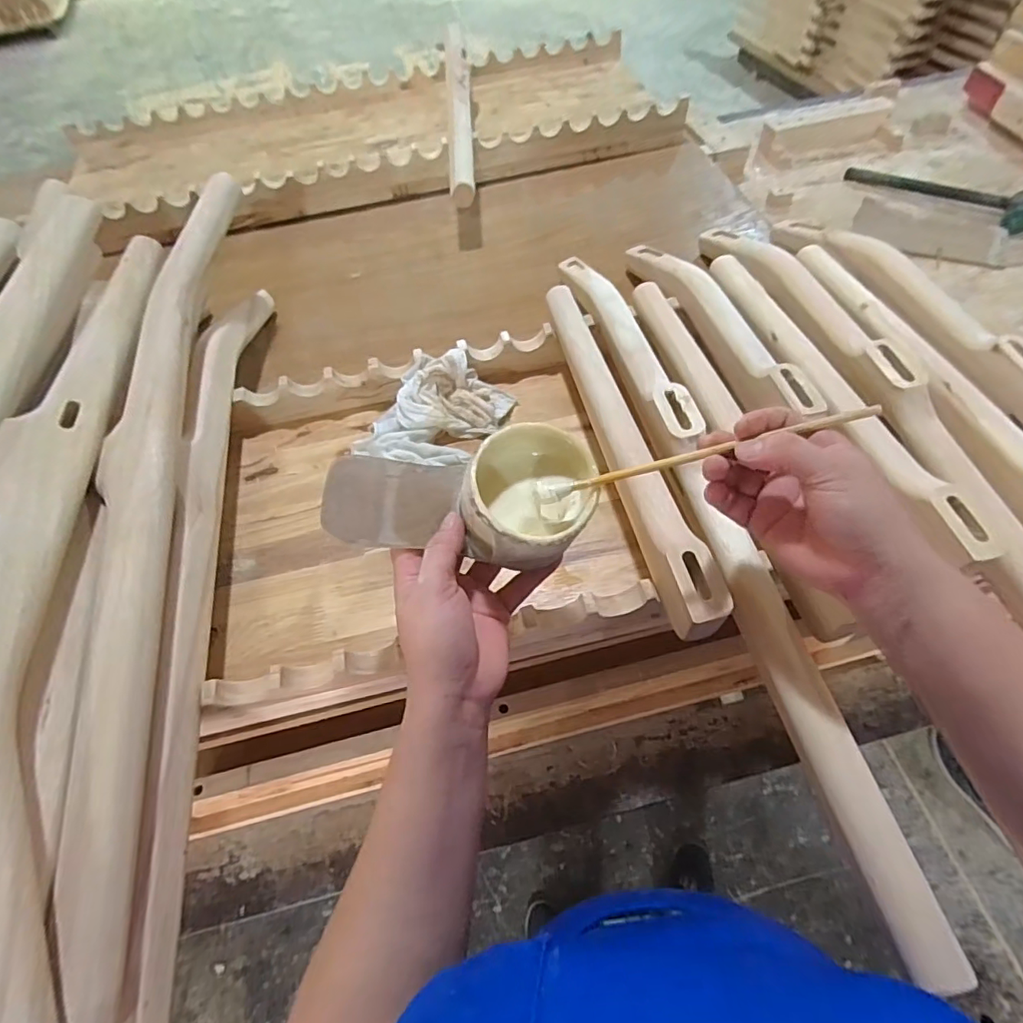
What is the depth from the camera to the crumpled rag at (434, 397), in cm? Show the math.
Edge pixels: (462, 345), (384, 458)
Physical size across the view ≈ 14.9 cm
Size in pixels = √((462 - 384)² + (458 - 345)²) = 137 px
Focal length ≈ 550 px
Distance from the camera = focal length × physical size / size in pixels = 550 × 14.9 / 137 = 59.8 cm
